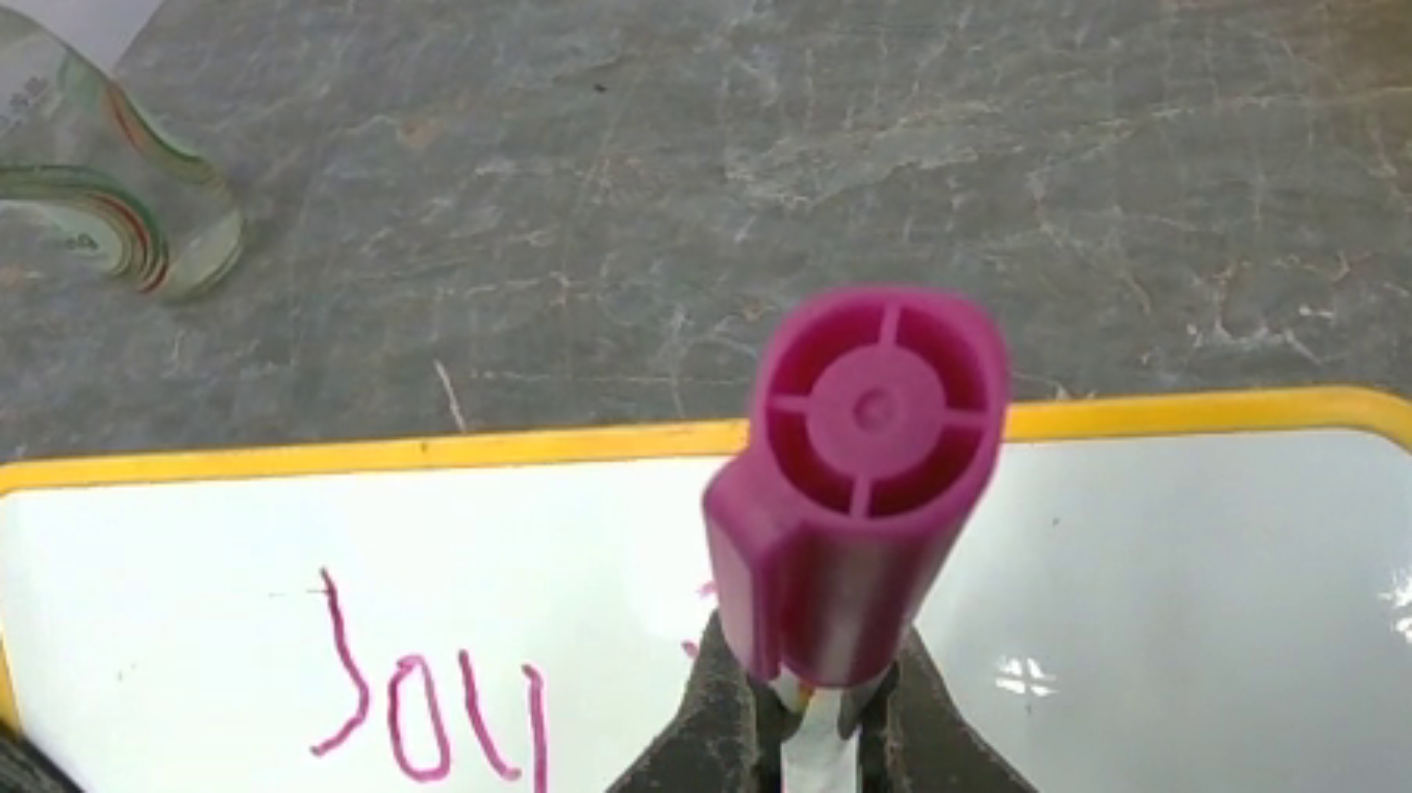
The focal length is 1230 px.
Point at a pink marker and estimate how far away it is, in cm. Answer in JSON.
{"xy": [838, 510], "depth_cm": 6.3}
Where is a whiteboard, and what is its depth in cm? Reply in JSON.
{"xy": [1207, 616], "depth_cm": 17.9}
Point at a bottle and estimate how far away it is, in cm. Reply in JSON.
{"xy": [26, 120], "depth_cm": 45.8}
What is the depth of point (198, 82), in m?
0.621
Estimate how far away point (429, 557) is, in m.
0.233
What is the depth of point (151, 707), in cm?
26.2
